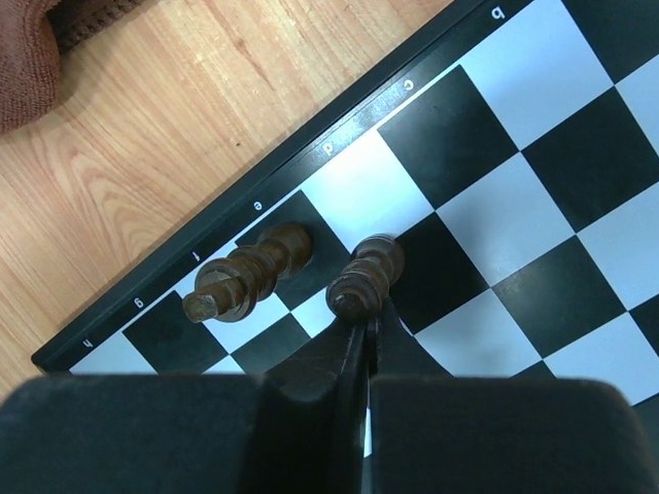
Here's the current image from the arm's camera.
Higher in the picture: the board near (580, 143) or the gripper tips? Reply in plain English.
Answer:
The board near (580, 143) is higher in the picture.
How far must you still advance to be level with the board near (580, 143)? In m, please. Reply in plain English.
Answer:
That'd be 0.03 m.
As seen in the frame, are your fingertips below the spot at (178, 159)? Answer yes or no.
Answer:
Yes.
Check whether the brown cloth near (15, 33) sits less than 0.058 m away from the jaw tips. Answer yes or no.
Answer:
No
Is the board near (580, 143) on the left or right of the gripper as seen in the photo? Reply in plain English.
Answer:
right
